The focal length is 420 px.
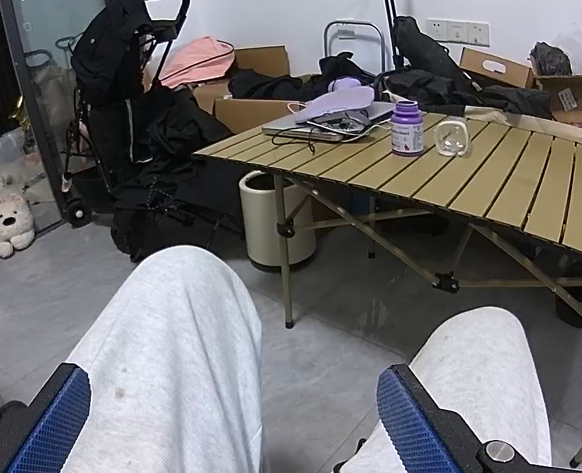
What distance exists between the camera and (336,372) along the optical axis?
0.939 meters

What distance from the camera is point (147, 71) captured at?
5.067ft

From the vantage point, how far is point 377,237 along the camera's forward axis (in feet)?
2.464

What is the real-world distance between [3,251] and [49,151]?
532mm

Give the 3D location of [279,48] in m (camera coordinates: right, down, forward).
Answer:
(-0.033, -0.907, 1.866)

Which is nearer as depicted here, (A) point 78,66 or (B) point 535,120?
(B) point 535,120

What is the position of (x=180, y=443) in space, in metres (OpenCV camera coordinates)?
(-0.073, 0.143, 0.254)

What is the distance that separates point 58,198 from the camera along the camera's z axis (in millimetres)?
1783

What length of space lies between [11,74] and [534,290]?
383.1 centimetres

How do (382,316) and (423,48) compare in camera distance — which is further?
(423,48)

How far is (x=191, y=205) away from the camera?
122.7 centimetres

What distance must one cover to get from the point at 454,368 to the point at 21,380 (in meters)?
1.155

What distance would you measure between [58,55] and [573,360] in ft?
7.632

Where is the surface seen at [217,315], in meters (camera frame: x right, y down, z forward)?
(-0.066, 0.072, 0.367)

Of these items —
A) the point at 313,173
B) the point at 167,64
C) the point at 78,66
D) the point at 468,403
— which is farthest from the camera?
the point at 167,64

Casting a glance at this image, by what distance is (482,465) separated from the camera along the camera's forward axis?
74mm

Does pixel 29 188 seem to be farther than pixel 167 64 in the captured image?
Yes

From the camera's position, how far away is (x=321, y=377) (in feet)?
3.059

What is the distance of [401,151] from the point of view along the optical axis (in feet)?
2.503

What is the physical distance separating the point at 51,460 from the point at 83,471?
18.0 cm

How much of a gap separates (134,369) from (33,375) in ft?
3.161

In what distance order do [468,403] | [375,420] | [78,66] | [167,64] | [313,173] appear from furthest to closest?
[167,64] → [78,66] → [375,420] → [313,173] → [468,403]

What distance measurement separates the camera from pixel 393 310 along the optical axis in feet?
3.642
